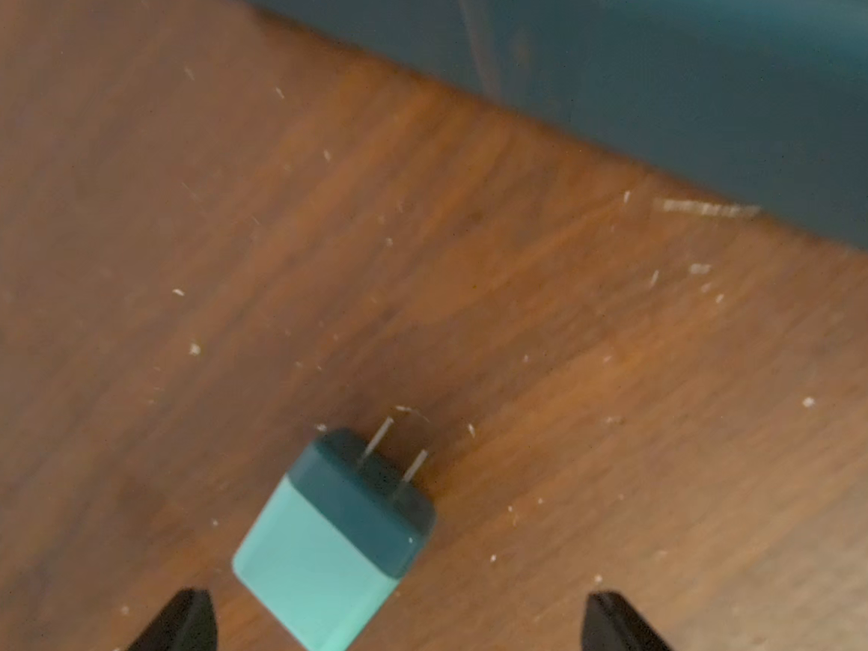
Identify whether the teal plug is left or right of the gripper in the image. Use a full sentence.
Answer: The lateral correction needed for the teal plug is to the left.
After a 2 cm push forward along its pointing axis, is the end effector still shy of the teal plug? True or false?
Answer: true
